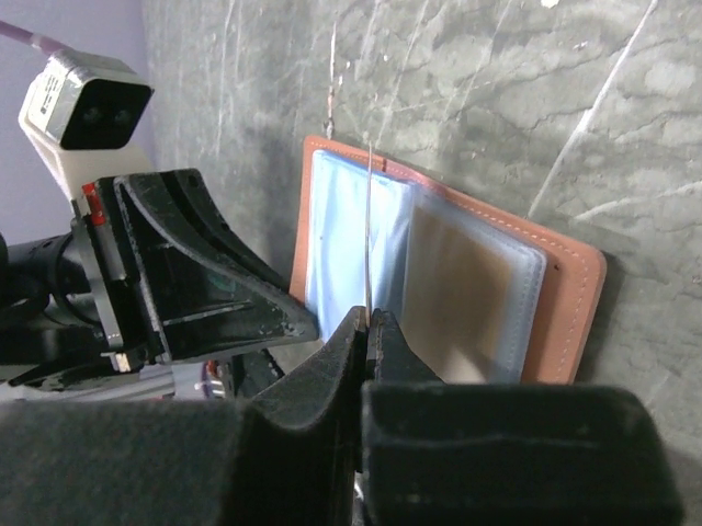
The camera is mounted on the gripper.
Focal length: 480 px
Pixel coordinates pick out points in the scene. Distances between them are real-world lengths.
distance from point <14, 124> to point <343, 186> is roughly 582 millimetres
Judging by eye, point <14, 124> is 602 millimetres from the camera.
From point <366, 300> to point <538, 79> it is 105 millimetres.
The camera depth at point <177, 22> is 461 millimetres.
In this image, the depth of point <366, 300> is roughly 194 millimetres.
